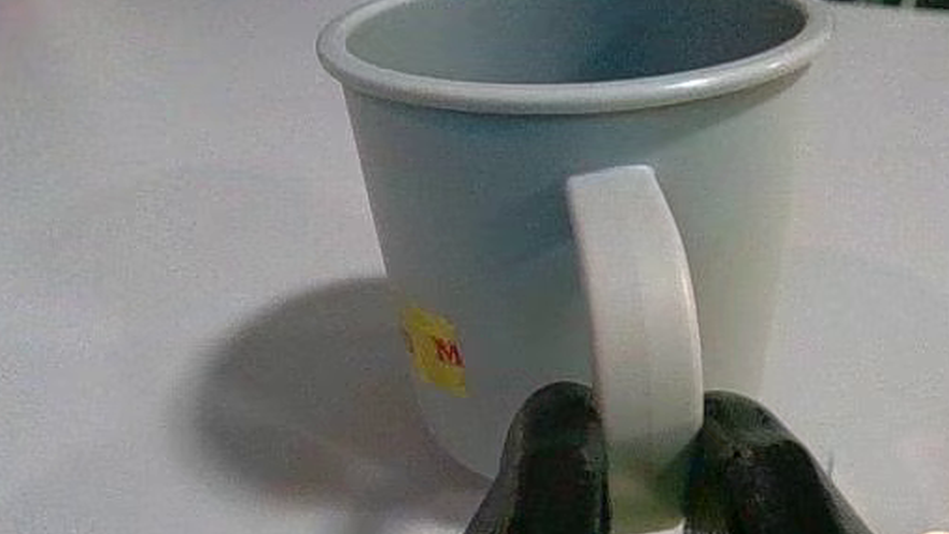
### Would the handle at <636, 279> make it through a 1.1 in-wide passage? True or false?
true

